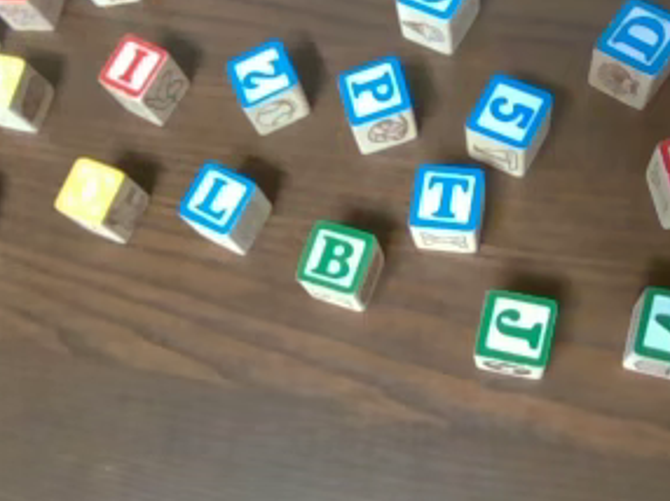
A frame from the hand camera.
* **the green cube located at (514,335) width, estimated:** 0.031 m
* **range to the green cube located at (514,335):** 0.319 m
